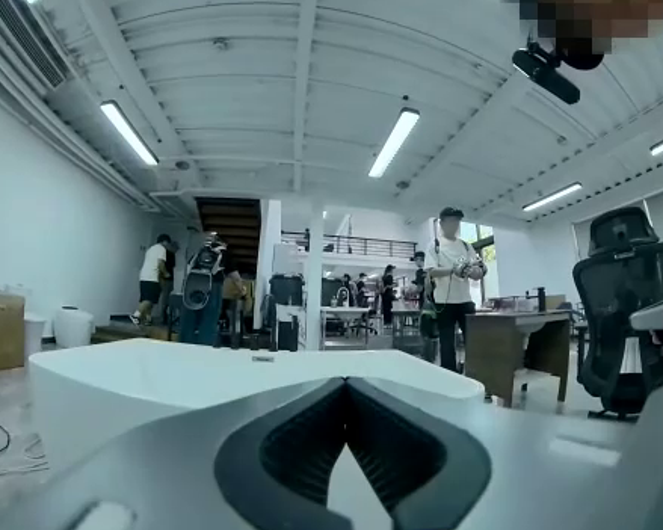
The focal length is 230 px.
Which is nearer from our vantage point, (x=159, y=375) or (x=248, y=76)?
(x=159, y=375)

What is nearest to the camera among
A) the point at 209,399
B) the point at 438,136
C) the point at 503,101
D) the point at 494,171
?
the point at 209,399

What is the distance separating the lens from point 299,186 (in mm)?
3740

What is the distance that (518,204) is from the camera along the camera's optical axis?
3580mm

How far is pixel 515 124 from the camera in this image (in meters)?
2.021

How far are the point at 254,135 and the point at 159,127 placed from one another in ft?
4.036

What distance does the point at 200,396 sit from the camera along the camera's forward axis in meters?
1.002

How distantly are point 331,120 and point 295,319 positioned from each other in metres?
2.607

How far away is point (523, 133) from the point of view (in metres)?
2.126

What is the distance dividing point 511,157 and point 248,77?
3555mm

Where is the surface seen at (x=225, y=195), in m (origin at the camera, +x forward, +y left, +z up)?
(3.857, 1.905, 1.249)

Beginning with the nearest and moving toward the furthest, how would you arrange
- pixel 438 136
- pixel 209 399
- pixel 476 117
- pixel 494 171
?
pixel 209 399 → pixel 476 117 → pixel 438 136 → pixel 494 171

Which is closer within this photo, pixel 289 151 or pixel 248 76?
pixel 248 76

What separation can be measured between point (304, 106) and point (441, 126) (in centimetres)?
163.4

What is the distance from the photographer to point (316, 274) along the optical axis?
3.772 meters

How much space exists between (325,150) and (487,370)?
10.421ft

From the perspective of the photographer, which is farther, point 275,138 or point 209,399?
point 275,138

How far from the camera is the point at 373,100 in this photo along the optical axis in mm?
2128

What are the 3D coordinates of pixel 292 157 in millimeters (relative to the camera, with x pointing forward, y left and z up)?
(3207, 593, 1592)

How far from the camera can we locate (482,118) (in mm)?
1961

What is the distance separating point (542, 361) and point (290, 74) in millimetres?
3570

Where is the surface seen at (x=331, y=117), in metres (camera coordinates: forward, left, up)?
(2.416, 0.018, 1.739)

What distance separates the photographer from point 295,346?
3.034 m
